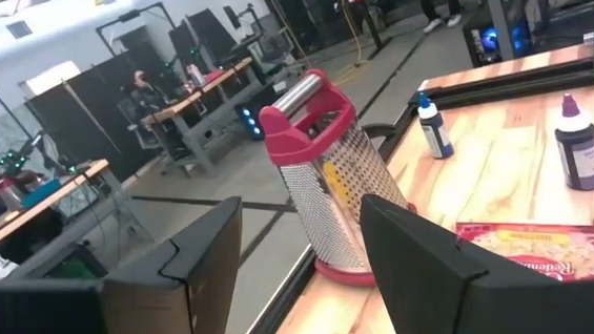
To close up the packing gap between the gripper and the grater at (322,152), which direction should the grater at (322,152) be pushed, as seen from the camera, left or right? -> left
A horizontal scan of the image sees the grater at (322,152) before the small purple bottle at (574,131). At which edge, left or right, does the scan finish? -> right
